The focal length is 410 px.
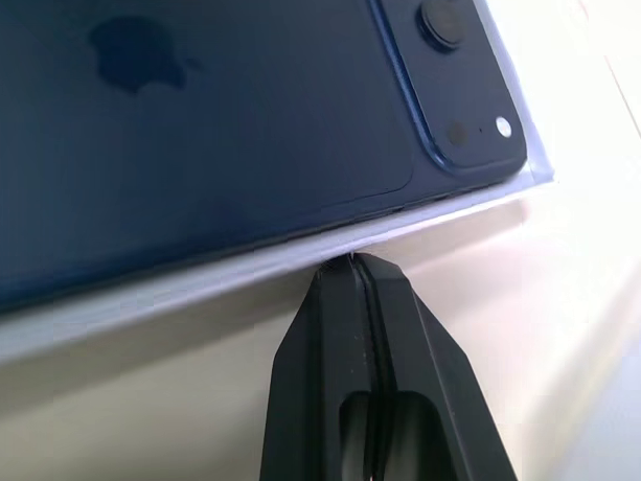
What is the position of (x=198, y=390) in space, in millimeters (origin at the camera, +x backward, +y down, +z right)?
(-81, 30, -24)

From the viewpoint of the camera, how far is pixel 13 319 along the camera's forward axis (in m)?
0.061

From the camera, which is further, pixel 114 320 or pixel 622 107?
pixel 622 107

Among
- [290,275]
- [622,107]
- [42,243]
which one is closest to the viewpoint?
[42,243]

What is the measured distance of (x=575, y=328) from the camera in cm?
14.1

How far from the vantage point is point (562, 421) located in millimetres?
123

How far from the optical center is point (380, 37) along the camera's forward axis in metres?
0.103

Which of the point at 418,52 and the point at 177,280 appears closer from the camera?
the point at 177,280

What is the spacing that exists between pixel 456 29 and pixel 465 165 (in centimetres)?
4.1

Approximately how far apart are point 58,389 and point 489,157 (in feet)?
0.371

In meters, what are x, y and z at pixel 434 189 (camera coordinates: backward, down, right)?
(-0.101, -0.012, 0.028)

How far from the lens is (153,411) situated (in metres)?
0.078

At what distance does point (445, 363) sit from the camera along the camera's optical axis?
6.4 cm

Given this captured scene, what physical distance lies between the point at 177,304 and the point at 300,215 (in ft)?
0.093

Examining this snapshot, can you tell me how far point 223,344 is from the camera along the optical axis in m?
0.083

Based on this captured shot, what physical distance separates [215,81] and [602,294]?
6.07 inches

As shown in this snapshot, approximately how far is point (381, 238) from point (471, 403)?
0.045 meters

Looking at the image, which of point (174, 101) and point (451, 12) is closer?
point (174, 101)

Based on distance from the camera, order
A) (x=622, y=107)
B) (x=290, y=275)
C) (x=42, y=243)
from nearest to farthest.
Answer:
(x=42, y=243) < (x=290, y=275) < (x=622, y=107)

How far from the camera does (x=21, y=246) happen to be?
0.061m

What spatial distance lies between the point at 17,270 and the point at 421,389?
0.062m

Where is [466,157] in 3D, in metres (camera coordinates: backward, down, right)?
(-0.108, -0.022, 0.038)

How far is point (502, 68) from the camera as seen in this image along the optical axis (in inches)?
5.20
